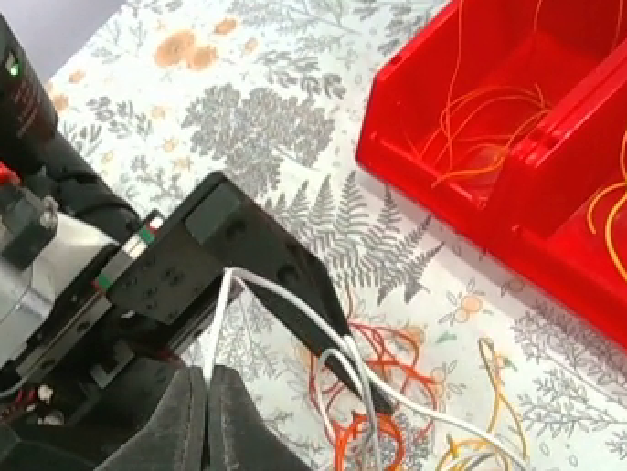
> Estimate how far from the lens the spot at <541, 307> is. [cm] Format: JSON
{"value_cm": 45.6}
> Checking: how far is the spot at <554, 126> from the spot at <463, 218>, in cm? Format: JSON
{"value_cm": 7.5}
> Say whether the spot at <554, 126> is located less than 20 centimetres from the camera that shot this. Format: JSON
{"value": false}
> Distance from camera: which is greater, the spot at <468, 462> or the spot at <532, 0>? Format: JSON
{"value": "spot at <532, 0>"}
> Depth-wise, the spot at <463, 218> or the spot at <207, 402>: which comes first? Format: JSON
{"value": "spot at <207, 402>"}
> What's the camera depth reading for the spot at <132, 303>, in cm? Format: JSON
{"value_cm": 25.7}
